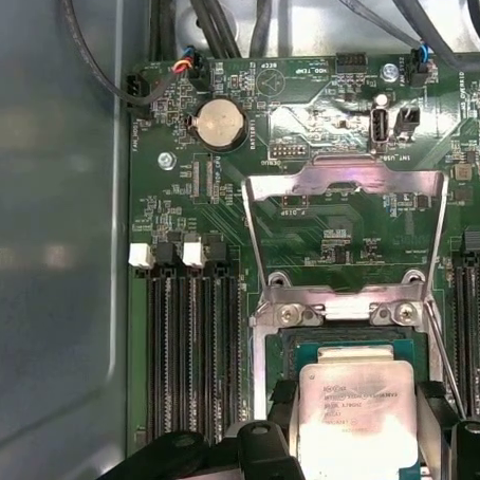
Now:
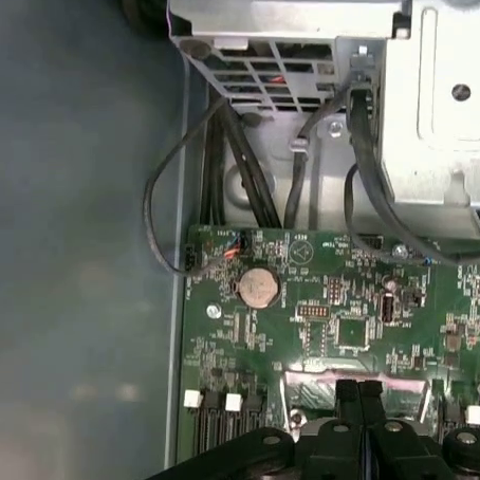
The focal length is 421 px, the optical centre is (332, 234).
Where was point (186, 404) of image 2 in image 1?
[132, 263]
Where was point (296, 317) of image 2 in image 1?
[269, 160]
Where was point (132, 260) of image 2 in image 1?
[45, 38]
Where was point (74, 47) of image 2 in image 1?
out of view
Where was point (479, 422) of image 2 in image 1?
out of view
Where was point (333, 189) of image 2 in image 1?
[306, 22]
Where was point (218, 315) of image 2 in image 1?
[172, 165]
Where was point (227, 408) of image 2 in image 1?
[186, 262]
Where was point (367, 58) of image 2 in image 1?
out of view
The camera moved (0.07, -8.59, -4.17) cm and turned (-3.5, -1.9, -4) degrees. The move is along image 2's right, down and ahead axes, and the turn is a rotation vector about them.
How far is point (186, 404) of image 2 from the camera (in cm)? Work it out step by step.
In image 1: (132, 263)
Lens distortion: small
Without the rotation = (132, 263) rotated by (3.5, 1.9, 4) degrees = (148, 224)
Shift in y = 224 - 404 = -180 px
Pixels from centre = 224 - 234 = -10 px
Depth = (focal length × move down - pixels from centre × move ahead) / shift = (421 × (-8.59) - (-10) × (-4.17)) / (-180) = (-3616.39 - 41.7) / (-180) = -3658.09 / (-180) = 20.3 cm
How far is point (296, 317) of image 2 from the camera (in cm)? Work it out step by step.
In image 1: (269, 160)
Lens distortion: small
Without the rotation = (269, 160) rotated by (3.5, 1.9, 4) degrees = (289, 130)
Shift in y = 130 - 317 = -187 px
Pixels from centre = 130 - 234 = -104 px
Depth = (focal length × move down - pixels from centre × move ahead) / shift = (421 × (-8.59) - (-104) × (-4.17)) / (-187) = (-3616.39 - 433.68) / (-187) = -4050.07 / (-187) = 21.7 cm
